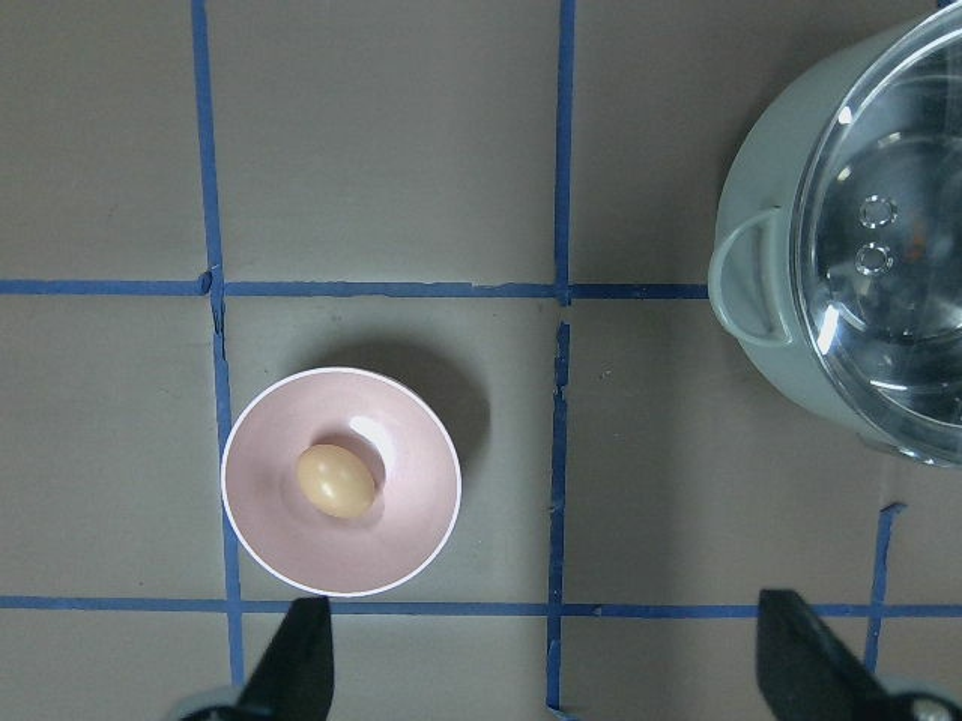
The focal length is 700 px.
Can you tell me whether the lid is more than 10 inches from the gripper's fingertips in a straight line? Yes.
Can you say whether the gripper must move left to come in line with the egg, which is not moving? Yes.
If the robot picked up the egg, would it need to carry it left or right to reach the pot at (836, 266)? Right.
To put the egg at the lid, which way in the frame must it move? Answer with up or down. Up.
